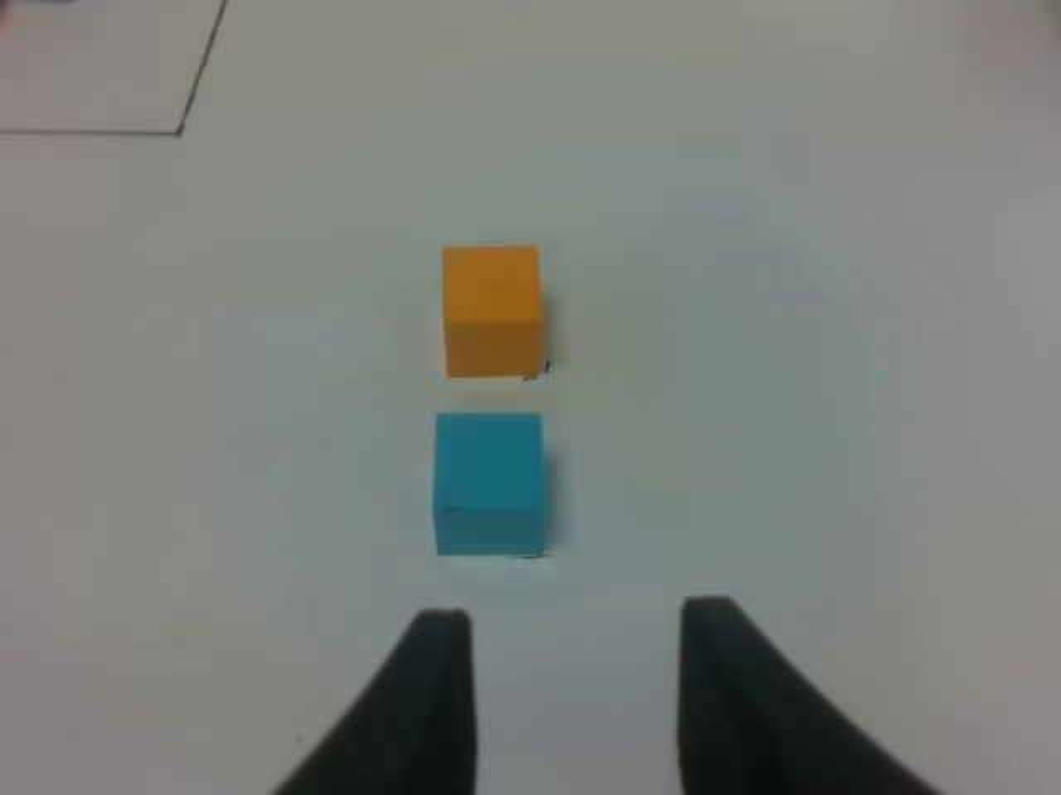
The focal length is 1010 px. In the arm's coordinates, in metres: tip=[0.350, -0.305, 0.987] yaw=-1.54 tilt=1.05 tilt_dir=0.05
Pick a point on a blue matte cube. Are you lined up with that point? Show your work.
Blue matte cube: at (488, 454)
Where the gripper would land if lowered vertically: below the picture
Error right in the picture ≈ -0.016 m
Error up in the picture ≈ 0.162 m
Picture right, in the arm's axes = (cos(yaw), sin(yaw)) = (cos(-1.54), sin(-1.54)) = (0.031, -1.000)
Picture up, in the arm's axes = (-sin(yaw), cos(yaw)) = (1.000, 0.031)
Move = error right · picture right + error up · picture up = -0.016 · (0.031, -1.000) + 0.162 · (1.000, 0.031) = (0.162, 0.021) m
Goal = tip + move = (0.350, -0.305) + (0.162, 0.021) = (0.512, -0.284) m
Distance to move = √(0.162² + 0.021²) = 0.163 m
Lined up (within 0.02 m)? 0.163 ≥ 0.02, so no
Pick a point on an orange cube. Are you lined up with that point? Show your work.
Orange cube: at (491, 285)
Where the gripper would land if lowered vertically: below the picture
Error right in the picture ≈ -0.016 m
Error up in the picture ≈ 0.244 m
Picture right, in the arm's axes = (cos(yaw), sin(yaw)) = (cos(-1.54), sin(-1.54)) = (0.031, -1.000)
Picture up, in the arm's axes = (-sin(yaw), cos(yaw)) = (1.000, 0.031)
Move = error right · picture right + error up · picture up = -0.016 · (0.031, -1.000) + 0.244 · (1.000, 0.031) = (0.244, 0.024) m
Goal = tip + move = (0.350, -0.305) + (0.244, 0.024) = (0.594, -0.281) m
Distance to move = √(0.244² + 0.024²) = 0.245 m
Lined up (within 0.02 m)? 0.245 ≥ 0.02, so no
